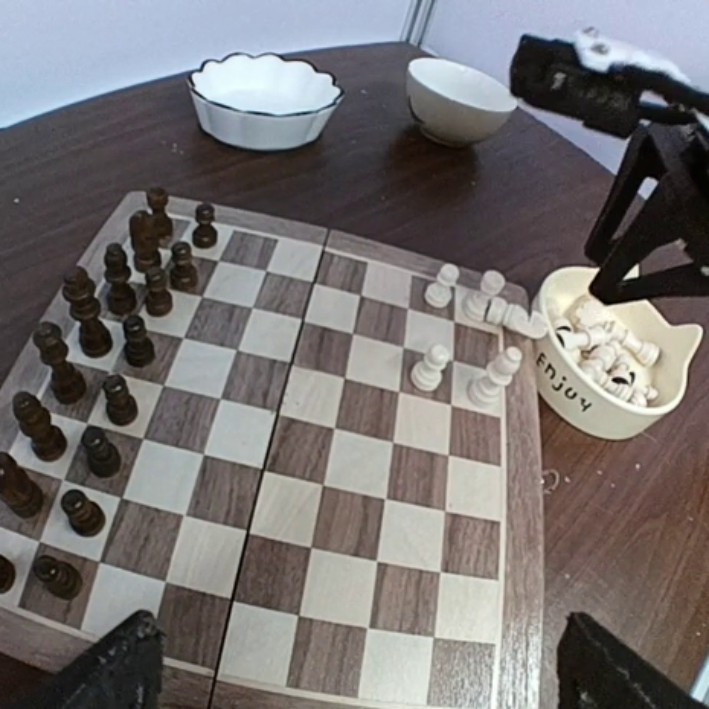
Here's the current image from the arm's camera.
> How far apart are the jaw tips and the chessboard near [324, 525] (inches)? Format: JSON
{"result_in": 5.1}
